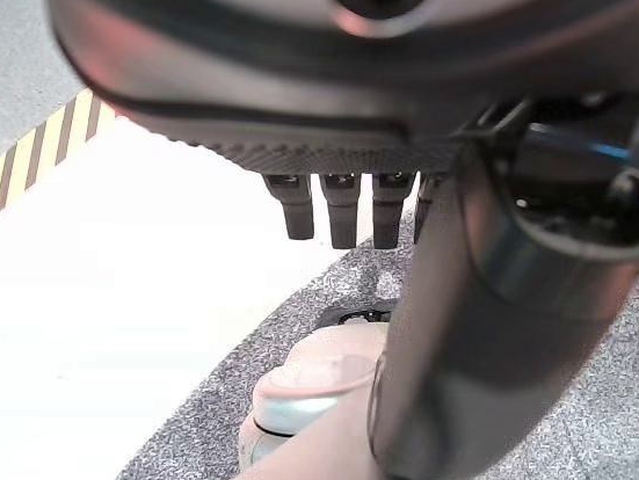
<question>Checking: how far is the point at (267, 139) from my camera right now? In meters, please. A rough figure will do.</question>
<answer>0.07 m</answer>
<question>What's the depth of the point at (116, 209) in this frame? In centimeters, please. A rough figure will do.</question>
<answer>59 cm</answer>
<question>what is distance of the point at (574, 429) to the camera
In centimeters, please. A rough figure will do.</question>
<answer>45 cm</answer>
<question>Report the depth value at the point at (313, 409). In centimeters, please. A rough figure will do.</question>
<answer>19 cm</answer>
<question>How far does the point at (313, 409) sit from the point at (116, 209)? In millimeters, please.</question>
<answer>529 mm</answer>
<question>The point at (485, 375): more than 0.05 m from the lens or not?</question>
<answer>yes</answer>
